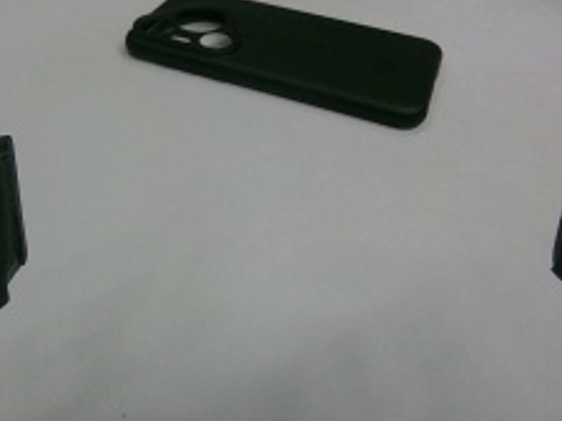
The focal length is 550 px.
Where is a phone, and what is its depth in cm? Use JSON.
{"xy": [349, 68], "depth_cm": 28.1}
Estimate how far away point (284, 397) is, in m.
0.16
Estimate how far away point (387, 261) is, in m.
0.20
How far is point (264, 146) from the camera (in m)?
0.25
